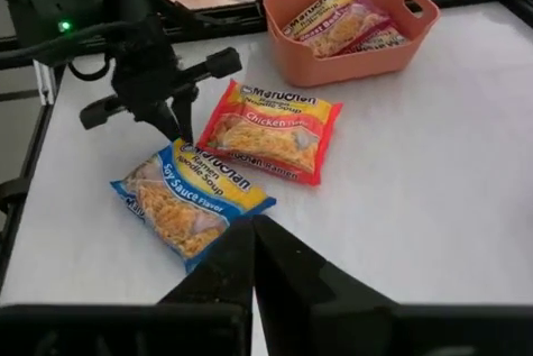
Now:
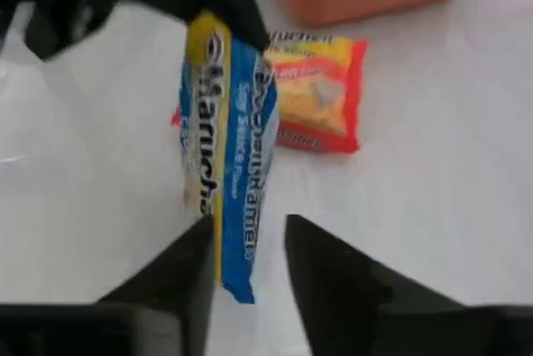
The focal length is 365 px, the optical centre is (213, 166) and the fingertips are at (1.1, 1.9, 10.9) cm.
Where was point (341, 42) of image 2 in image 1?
[322, 103]
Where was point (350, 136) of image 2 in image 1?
[316, 174]
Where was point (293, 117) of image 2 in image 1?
[277, 156]
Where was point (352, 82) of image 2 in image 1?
[325, 134]
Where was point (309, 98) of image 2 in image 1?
[290, 143]
